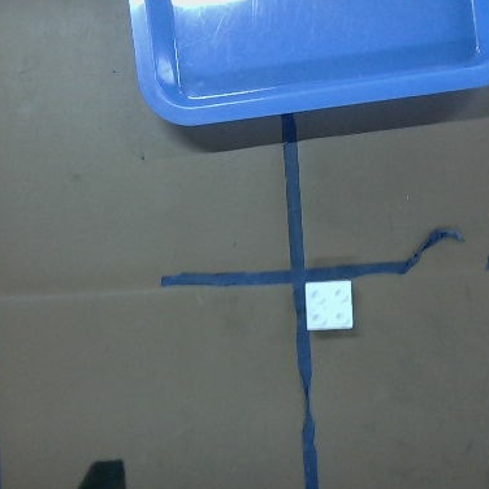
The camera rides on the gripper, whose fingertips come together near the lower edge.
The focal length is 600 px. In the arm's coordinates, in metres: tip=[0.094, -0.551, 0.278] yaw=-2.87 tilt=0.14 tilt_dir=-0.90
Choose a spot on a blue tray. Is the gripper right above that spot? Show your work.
Blue tray: at (249, 30)
Going straight down, the gripper lands at: (300, 347)
Offset right in the picture ≈ -0.034 m
Offset up in the picture ≈ 0.233 m
Picture right, in the arm's axes = (cos(yaw), sin(yaw)) = (cos(-2.87), sin(-2.87)) = (-0.963, -0.268)
Picture up, in the arm's axes = (-sin(yaw), cos(yaw)) = (0.268, -0.963)
Move = offset right × picture right + offset up × picture up = -0.034 × (-0.963, -0.268) + 0.233 × (0.268, -0.963) = (0.095, -0.215) m
Goal = tip + move = (0.094, -0.551) + (0.095, -0.215) = (0.189, -0.766) m
Length of the move = √(0.095² + (-0.215)²) = 0.235 m
Lined up (within 0.02 m)? 0.235 ≥ 0.02, so no
